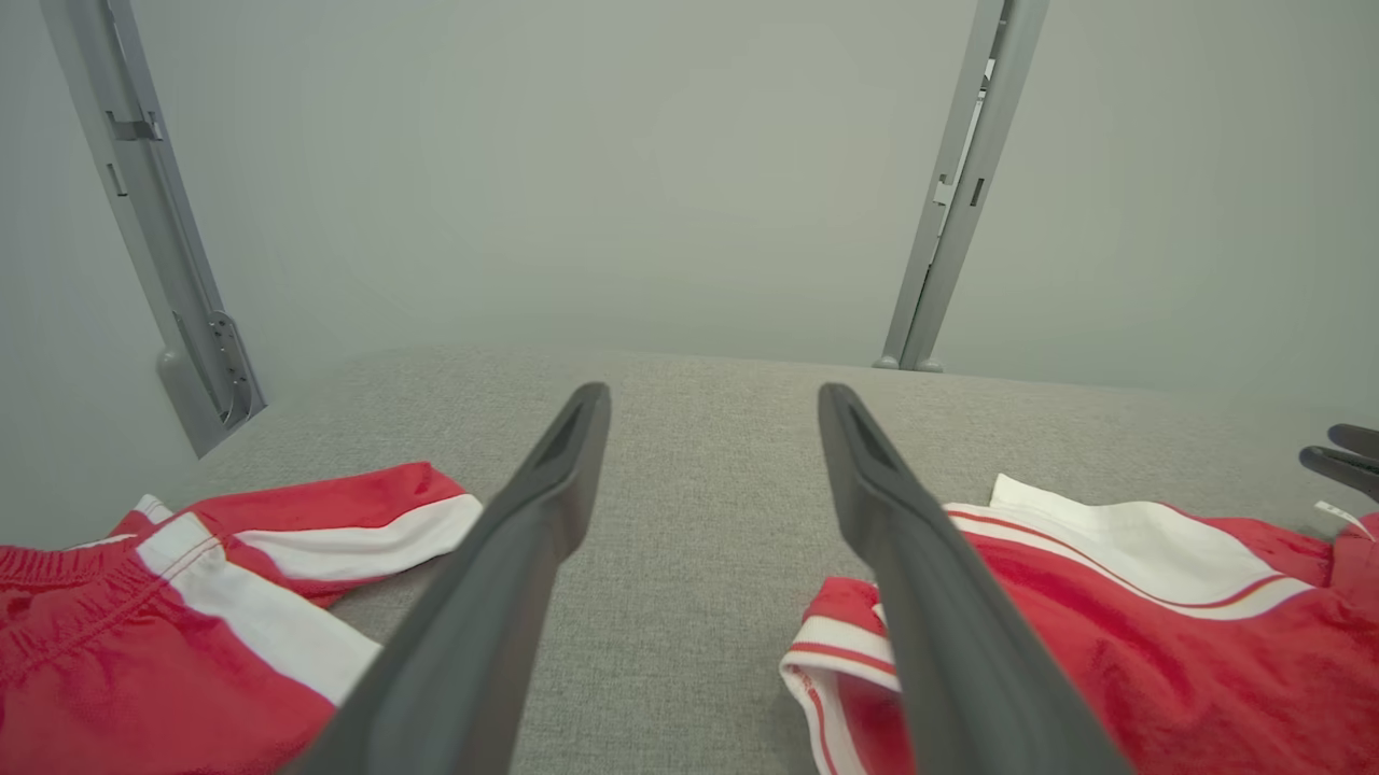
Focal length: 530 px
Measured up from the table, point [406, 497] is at 3.1 centimeters.
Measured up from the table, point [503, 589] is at 15.2 centimeters.
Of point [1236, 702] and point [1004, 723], point [1236, 702] is lower.
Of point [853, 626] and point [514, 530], point [853, 626] is lower.
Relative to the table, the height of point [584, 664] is 0.0 centimeters.
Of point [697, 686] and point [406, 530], point [697, 686] is lower.
